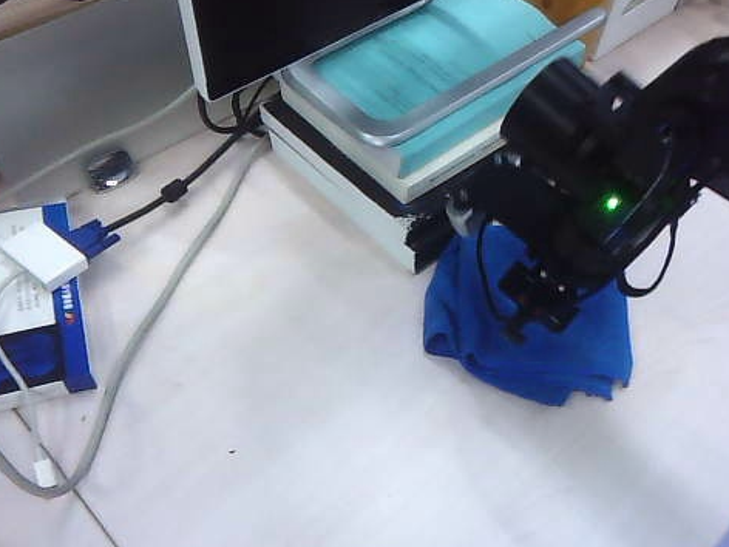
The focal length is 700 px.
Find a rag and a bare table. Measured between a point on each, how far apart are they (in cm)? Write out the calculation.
Rag: at (545, 360), depth ≈ 57.3 cm
Bare table: at (346, 453), depth ≈ 53.4 cm
Offset across the image ≈ 17.4 cm
Depth offset = 57.3 - 53.4 = 3.9 cm
Distance = sqrt(offset across the image^2 + depth offset^2) = sqrt(17.4^2 + 3.9^2) = 17.8 cm
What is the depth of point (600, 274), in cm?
47.7
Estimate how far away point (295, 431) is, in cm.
54.2
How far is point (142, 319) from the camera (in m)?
0.592
